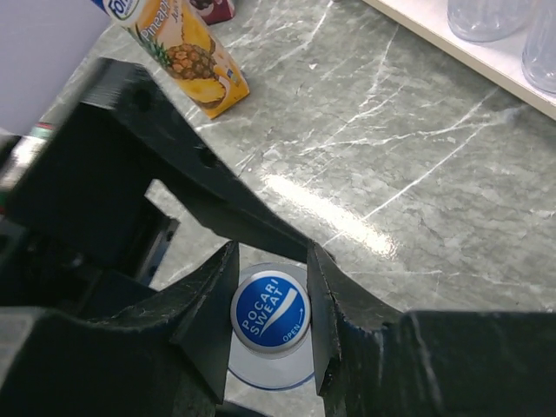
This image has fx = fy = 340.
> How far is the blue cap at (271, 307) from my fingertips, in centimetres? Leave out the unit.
3.2
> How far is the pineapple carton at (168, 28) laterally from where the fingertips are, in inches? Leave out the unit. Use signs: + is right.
-4.6
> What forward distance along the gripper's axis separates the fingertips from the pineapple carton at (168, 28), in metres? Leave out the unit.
0.288
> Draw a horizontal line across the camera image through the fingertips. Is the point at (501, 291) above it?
no
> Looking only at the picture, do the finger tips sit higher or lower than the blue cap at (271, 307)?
higher
